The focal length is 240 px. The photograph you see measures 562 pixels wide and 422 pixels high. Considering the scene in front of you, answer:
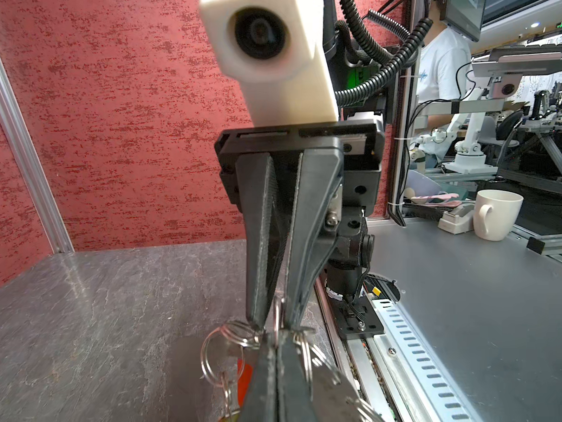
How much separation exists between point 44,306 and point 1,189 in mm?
329

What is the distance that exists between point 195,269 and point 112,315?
17.3 cm

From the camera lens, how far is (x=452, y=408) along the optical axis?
0.279 m

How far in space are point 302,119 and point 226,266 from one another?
1.569ft

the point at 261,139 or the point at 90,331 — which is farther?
the point at 90,331

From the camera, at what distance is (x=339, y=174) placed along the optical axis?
0.398 ft

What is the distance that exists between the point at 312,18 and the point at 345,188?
0.287ft

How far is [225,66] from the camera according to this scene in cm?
8.8

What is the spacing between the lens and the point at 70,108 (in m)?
0.600

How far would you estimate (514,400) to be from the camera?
0.284m

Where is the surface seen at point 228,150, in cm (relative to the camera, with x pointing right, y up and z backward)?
(-3.1, 3.3, -13.8)

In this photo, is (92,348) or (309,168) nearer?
(309,168)

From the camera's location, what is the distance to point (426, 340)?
1.178ft

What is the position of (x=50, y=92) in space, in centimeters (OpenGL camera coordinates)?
(-58.3, 28.0, -58.5)

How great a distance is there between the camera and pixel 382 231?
675 mm

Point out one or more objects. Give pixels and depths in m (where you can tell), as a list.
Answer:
- red key [243,380]
- white mug [496,215]: 0.562 m

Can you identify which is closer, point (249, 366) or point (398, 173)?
point (249, 366)

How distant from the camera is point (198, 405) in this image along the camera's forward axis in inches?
11.53
